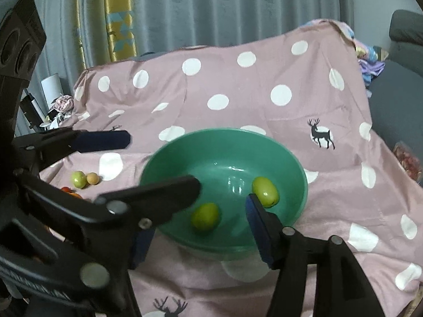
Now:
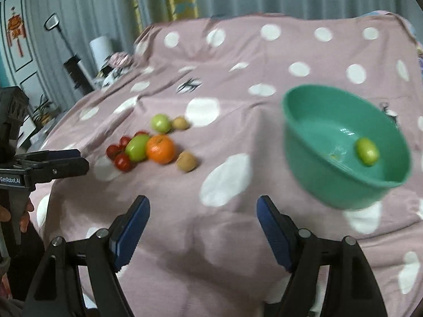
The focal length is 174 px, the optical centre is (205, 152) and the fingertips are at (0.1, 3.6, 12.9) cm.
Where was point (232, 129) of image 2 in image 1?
[125, 185]
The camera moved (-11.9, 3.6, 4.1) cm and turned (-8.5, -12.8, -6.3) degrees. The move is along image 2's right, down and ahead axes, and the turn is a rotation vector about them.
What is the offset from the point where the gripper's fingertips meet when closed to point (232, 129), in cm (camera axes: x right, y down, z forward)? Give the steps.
Same point in image 1: (125, 185)
Lens distortion: too large to triangulate
Depth ~ 26.8 cm
Right of the camera = (x - centre x) * depth / focal length = (232 - 205) * 26.8 / 174 = 4.2 cm
Down from the camera = (y - centre y) * depth / focal length = (129 - 152) * 26.8 / 174 = -3.5 cm
From the fingertips = (right, down, depth) - fingertips = (4.2, -3.5, 26.8) - (0.1, 3.6, 12.9) = (4.1, -7.1, 13.9) cm
Is that point where the fingertips would close? no
